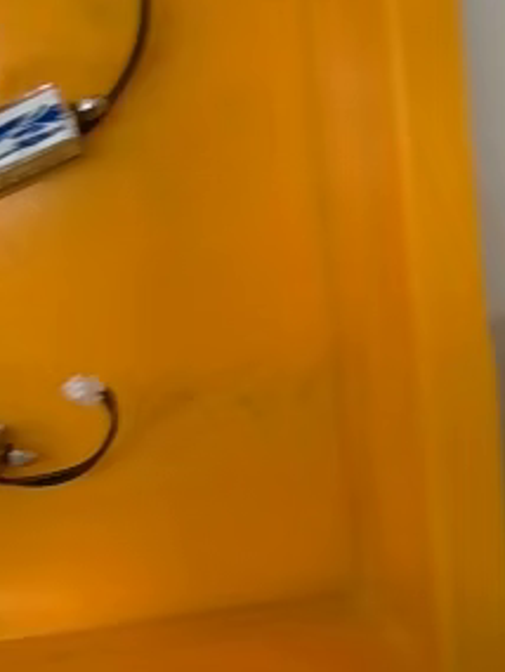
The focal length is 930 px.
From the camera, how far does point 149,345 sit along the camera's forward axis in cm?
25.5

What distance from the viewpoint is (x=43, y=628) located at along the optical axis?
0.843 ft

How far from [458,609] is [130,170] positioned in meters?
0.140

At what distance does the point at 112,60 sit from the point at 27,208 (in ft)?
0.148

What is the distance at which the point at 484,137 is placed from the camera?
26.5 cm

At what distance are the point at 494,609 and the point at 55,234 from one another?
0.479ft

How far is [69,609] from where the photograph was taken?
25.7 centimetres

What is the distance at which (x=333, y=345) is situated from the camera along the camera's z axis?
0.857 ft

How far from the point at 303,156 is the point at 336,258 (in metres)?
0.029

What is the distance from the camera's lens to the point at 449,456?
0.654 ft

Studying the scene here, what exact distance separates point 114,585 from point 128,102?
5.25 inches

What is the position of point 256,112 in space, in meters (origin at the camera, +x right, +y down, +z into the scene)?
(0.001, -0.060, 0.255)

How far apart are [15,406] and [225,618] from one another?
85mm

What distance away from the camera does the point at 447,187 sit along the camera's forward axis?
0.196 metres

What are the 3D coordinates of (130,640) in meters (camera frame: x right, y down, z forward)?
(-0.034, 0.086, 0.253)

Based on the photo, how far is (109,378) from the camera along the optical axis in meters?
0.255

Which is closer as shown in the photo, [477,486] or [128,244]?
[477,486]

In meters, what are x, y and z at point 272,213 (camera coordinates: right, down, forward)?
(0.005, -0.033, 0.257)

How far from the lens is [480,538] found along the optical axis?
0.201 meters

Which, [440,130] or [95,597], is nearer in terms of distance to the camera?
[440,130]

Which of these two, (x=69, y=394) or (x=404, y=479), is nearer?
(x=404, y=479)
